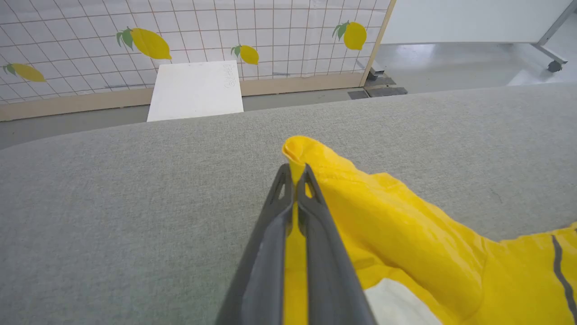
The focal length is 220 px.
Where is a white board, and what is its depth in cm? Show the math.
Position in the image: (197, 87)
Endpoints: (153, 93), (239, 85)
Span in the image = √((239 − 153)² + (93 − 85)²) = 86 px
Physical span ≈ 22.2 cm
Depth = focal length × physical span / span in the image = 220 × 22.2 / 86 = 56.8 cm
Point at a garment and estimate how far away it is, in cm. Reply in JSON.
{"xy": [478, 280], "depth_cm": 13.0}
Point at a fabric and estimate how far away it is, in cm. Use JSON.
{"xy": [133, 199], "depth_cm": 16.9}
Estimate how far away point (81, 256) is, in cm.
14.1
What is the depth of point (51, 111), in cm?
67.7
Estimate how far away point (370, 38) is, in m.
0.72
